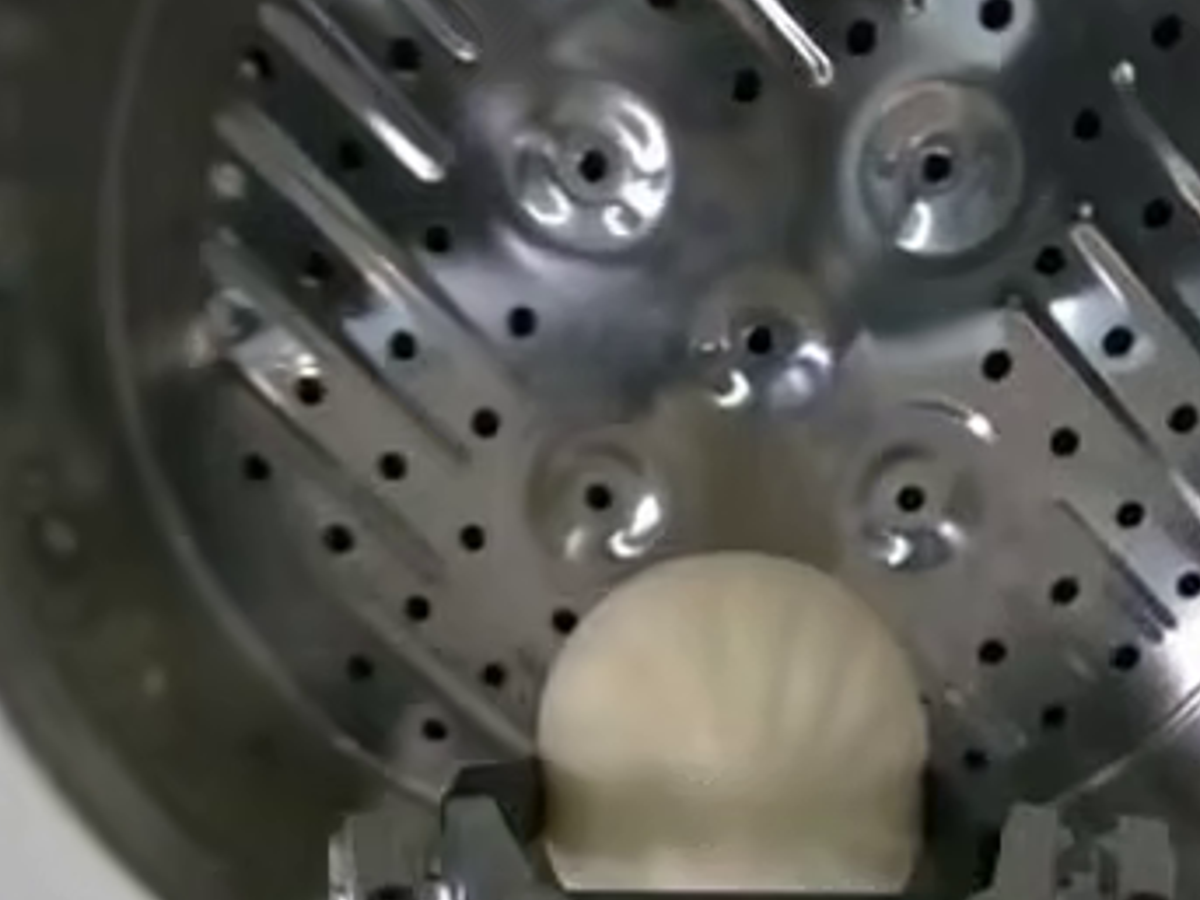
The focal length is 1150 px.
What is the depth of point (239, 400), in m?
0.26
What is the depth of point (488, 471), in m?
0.26
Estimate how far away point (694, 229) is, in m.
0.24
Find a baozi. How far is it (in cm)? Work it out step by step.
Location: (729, 723)
Edges: (540, 723), (925, 723)
Span in pixels = 925 - 540 = 385 px
True span ≈ 7.6 cm
Depth = focal length * true span / span in pixels = 1150 * 7.6 / 385 = 22.7 cm
